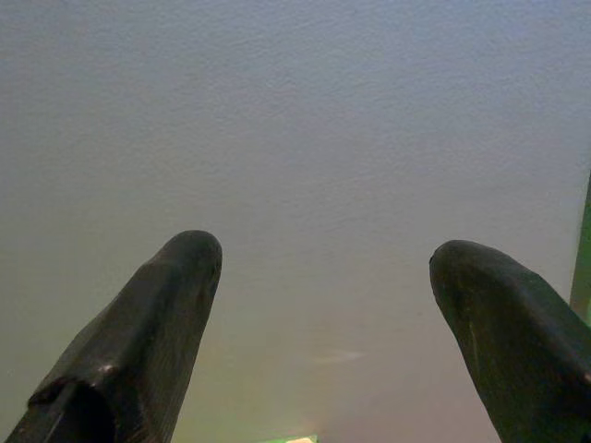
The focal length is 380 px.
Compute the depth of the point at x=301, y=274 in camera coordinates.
30.9 centimetres

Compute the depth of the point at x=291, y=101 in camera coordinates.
24.9 centimetres

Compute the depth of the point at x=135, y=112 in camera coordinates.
25.2 centimetres

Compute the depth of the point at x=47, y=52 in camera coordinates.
23.5 centimetres

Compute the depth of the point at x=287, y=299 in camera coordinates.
31.9 centimetres

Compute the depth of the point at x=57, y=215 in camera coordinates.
28.6 centimetres

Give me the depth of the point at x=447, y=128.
25.5 centimetres

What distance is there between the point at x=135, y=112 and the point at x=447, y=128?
21.1 centimetres

